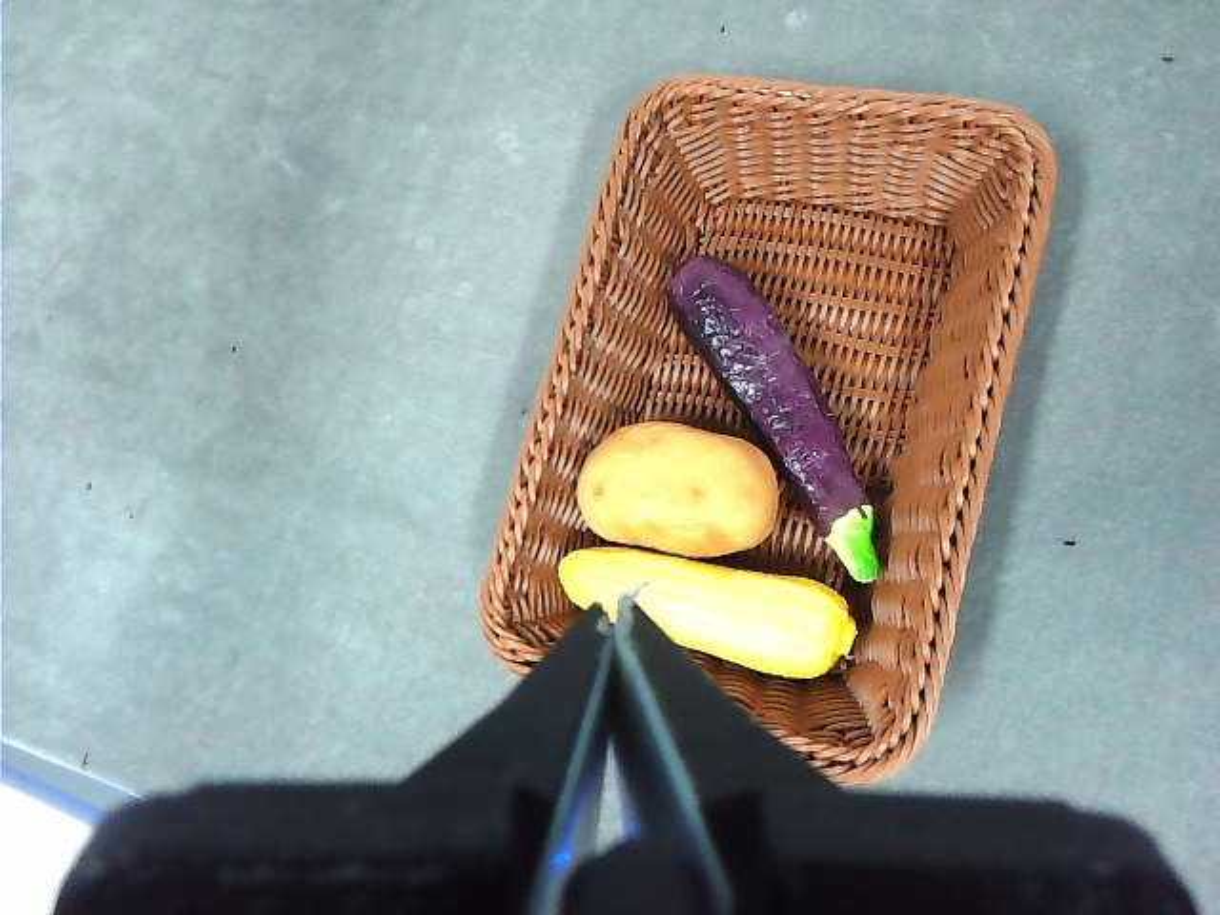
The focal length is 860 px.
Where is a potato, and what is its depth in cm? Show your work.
Position in the image: (681, 488)
Edges: (581, 469), (777, 509)
Size in pixels = sqrt((777 - 581)^2 + (509 - 469)^2) = 200 px
Actual size: about 8.9 cm
Distance = focal length * actual size / size in pixels = 860 * 8.9 / 200 = 38.3 cm
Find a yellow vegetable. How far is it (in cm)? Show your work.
Position in the image: (708, 612)
Edges: (560, 580), (853, 639)
Size in pixels = sqrt((853 - 560)^2 + (639 - 580)^2) = 299 px
Actual size: about 13.2 cm
Distance = focal length * actual size / size in pixels = 860 * 13.2 / 299 = 38.0 cm
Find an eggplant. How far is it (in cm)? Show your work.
Position in the image: (771, 384)
Edges: (690, 261), (874, 540)
Size in pixels = sqrt((874 - 690)^2 + (540 - 261)^2) = 334 px
Actual size: about 15.2 cm
Distance = focal length * actual size / size in pixels = 860 * 15.2 / 334 = 39.1 cm
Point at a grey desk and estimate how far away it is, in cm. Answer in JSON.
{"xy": [248, 345], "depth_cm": 52.0}
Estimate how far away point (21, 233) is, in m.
0.585
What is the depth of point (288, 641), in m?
0.474
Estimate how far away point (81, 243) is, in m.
0.569
